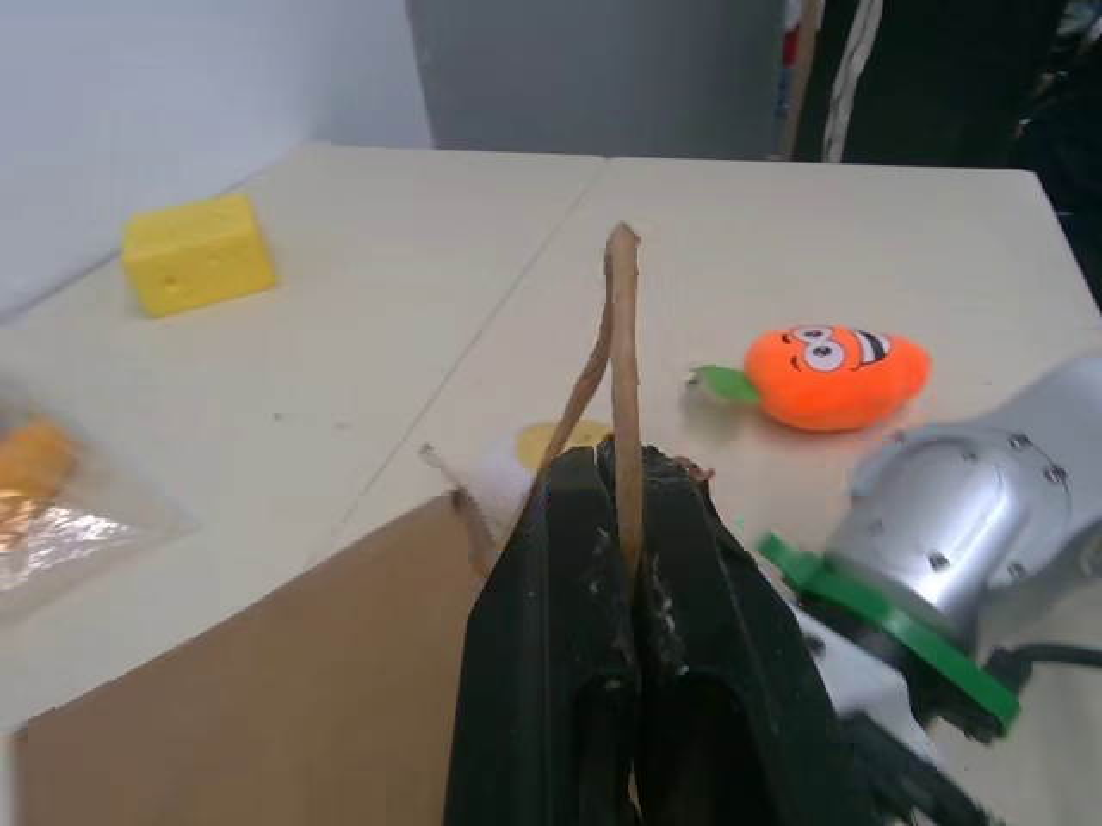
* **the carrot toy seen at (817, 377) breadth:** 0.057 meters.
